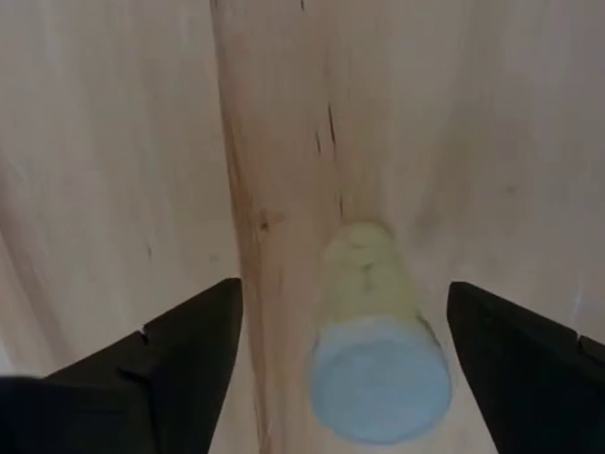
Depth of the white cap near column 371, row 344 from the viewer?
6.9 cm
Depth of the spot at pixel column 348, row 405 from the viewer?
7.2 cm
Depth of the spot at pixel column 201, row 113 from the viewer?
11.5 cm
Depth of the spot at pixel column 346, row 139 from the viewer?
11.5 cm
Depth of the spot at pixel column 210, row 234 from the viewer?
12.8 cm
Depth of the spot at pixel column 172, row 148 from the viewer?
11.9 cm
